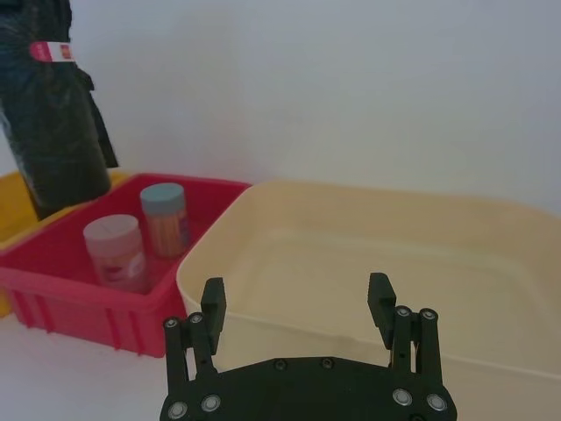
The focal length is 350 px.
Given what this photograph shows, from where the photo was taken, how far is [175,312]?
0.280 meters

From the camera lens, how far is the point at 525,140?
1.184 feet

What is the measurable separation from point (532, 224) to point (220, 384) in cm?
41.2

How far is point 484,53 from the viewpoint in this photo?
0.336 metres

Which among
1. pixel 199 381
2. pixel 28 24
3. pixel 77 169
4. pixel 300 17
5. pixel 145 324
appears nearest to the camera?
pixel 199 381

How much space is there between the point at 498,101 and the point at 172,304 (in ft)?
1.217

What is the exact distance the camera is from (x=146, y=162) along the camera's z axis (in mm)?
505

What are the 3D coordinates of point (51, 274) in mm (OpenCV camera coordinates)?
(-238, 66, 352)

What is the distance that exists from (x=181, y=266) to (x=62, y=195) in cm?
9.8

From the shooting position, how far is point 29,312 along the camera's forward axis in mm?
302

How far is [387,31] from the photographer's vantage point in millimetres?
351

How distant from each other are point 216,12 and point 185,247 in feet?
0.906

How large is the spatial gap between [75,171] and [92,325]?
14.2 cm

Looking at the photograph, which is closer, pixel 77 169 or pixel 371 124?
pixel 77 169

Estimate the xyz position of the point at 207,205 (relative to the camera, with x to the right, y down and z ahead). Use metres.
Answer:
(-0.103, -0.007, 0.475)

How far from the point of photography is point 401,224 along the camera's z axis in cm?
42.8

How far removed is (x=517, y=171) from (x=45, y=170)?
0.440 meters

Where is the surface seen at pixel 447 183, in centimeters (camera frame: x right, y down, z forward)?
(19.5, -3.2, 40.4)

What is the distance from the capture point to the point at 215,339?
0.476 ft

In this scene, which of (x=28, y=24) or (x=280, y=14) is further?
(x=280, y=14)

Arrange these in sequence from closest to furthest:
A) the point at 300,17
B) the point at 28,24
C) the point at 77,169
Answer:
the point at 28,24, the point at 77,169, the point at 300,17

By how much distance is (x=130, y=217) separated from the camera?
0.339 meters

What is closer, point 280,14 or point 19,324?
point 19,324
